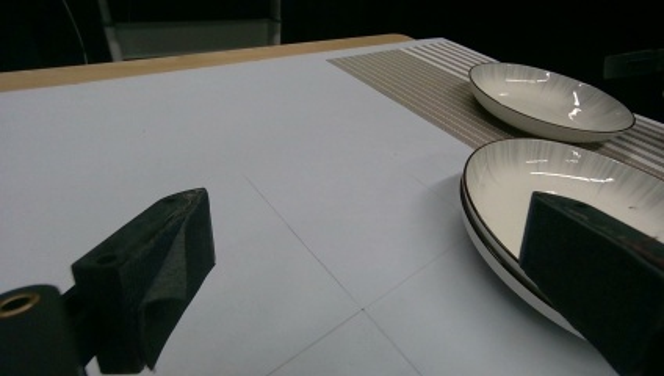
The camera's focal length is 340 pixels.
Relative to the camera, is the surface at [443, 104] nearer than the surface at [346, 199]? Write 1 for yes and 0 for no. 0
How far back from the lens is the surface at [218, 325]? 6.6 inches.
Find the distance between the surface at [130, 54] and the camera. 55.5 inches.
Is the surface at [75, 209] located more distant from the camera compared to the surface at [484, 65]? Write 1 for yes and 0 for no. 0
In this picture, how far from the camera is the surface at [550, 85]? 18.2 inches.
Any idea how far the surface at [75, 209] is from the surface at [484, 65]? 18.7 inches.
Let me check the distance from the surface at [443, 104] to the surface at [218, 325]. 13.8 inches.
